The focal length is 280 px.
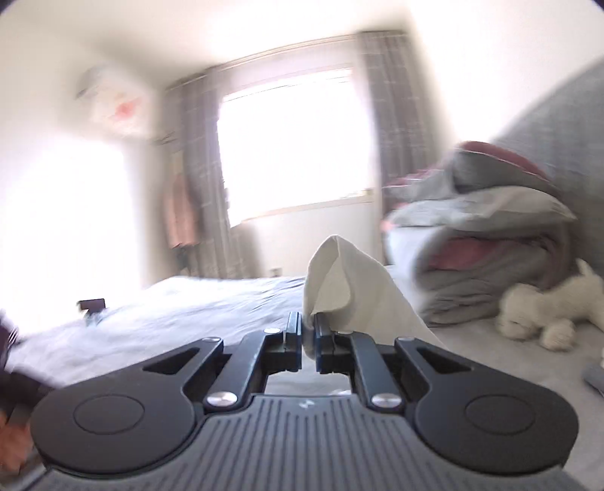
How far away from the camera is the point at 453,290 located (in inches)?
25.38

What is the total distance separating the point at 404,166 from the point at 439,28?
1284mm

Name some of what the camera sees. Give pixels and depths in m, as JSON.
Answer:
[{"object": "sleeve", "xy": [351, 287], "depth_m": 0.163}]

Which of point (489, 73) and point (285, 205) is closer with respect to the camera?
point (489, 73)

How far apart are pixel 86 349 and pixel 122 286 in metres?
1.671

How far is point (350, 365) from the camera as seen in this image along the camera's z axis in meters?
0.089

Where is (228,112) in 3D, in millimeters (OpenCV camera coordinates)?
(-834, -1509, 2727)

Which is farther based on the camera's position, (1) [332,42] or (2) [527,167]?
(1) [332,42]

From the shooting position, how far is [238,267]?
2.691 meters

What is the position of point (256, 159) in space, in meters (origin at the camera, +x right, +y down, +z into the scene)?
(-0.492, -0.935, 2.773)

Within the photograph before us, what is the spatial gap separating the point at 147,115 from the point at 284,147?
153.1 cm

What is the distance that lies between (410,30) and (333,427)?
312.8 centimetres

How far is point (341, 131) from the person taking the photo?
264.3 cm

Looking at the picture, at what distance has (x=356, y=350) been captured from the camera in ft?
0.270

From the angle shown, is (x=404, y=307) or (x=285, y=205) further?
(x=285, y=205)

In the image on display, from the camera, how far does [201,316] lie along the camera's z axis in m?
1.008

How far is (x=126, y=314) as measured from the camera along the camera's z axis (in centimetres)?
109.1

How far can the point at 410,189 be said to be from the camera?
1032 millimetres
